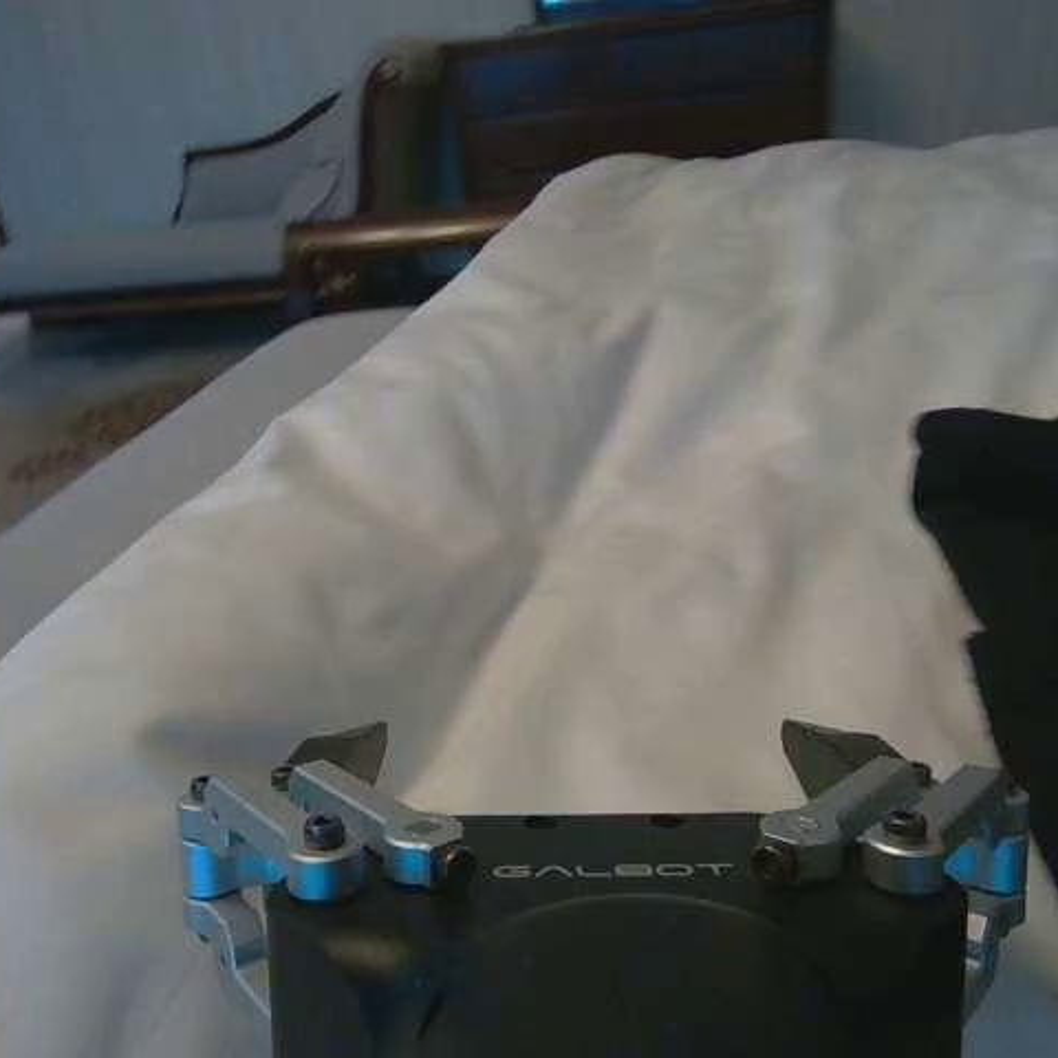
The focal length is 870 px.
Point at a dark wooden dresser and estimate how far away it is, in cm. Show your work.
Position in the image: (728, 78)
Edge pixels: (456, 125), (828, 62)
Size in the image = √((828 − 456)² + (125 − 62)²) = 377 px
Actual size ≈ 111.3 cm
Distance from the camera = focal length × actual size / size in the image = 870 × 111.3 / 377 = 256.8 cm
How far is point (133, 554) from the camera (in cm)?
29.0
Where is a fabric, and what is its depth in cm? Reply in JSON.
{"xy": [587, 534], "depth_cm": 36.6}
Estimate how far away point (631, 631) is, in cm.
28.3
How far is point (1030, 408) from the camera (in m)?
0.381
